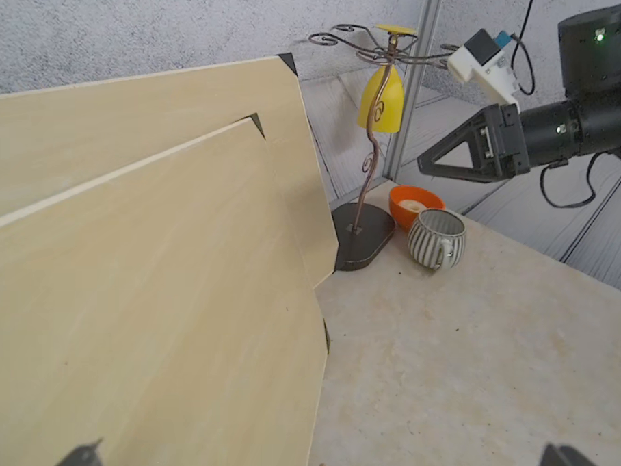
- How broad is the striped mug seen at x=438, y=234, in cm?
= 8.4
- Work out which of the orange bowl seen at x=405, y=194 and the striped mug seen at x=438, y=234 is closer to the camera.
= striped mug
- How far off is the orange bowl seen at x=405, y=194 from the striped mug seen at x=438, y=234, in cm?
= 15.2
